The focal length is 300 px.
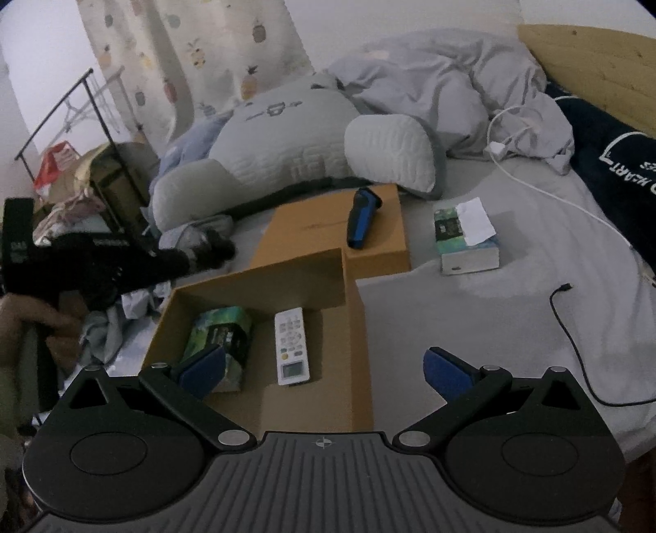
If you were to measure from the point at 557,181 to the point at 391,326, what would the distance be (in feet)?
1.749

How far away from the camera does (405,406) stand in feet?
1.051

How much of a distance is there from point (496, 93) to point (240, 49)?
1049 millimetres

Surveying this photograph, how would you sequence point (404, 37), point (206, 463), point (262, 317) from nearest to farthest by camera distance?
point (206, 463) → point (262, 317) → point (404, 37)

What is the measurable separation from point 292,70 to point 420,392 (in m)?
1.322

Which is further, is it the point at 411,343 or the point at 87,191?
the point at 87,191

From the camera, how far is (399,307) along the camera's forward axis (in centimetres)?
43.3

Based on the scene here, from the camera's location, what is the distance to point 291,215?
655 millimetres

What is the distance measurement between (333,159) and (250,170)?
20.6cm

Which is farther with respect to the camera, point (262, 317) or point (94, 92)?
point (94, 92)

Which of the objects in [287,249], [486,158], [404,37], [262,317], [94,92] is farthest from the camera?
[94,92]

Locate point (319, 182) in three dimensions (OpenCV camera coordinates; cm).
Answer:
(-1.4, -23.2, 74.9)

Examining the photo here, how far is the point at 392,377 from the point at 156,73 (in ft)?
5.164

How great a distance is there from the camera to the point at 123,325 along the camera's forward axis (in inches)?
24.19

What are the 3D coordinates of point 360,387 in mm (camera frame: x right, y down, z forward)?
(34, 109, 286)

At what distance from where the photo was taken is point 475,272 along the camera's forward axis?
429 millimetres

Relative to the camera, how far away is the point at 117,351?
0.562 metres

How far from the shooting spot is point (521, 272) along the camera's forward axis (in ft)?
1.298

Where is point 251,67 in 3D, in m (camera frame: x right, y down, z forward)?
(-0.322, -0.916, 1.111)

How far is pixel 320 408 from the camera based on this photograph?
1.155 ft

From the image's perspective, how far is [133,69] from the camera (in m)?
1.072

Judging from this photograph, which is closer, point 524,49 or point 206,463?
point 206,463

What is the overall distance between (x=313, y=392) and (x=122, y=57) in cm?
175.0
